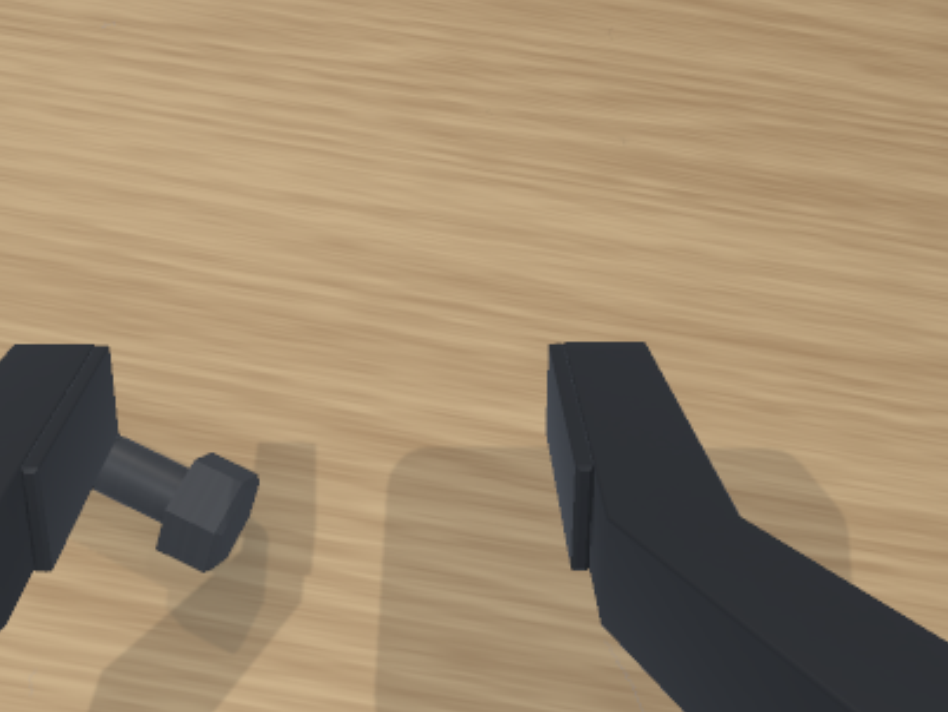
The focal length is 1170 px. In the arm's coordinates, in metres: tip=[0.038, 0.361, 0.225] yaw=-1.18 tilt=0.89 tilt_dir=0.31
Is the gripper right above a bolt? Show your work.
Bolt: at (182, 500)
Going straight down, the gripper lands at: (317, 646)
Offset right in the image ≈ -0.027 m
Offset up in the image ≈ 0.022 m
Image right, in the arm's axes = (cos(yaw), sin(yaw)) = (cos(-1.18), sin(-1.18)) = (0.381, -0.925)
Image up, in the arm's axes = (-sin(yaw), cos(yaw)) = (0.925, 0.381)
Move = offset right × image right + offset up × image up = -0.027 × (0.381, -0.925) + 0.022 × (0.925, 0.381) = (0.010, 0.033) m
New position = tip + move = (0.038, 0.361) + (0.010, 0.033) = (0.048, 0.394) m
Length of the move = √(0.010² + 0.033²) = 0.034 m
Lined up (within 0.02 m)? 0.034 ≥ 0.02, so no
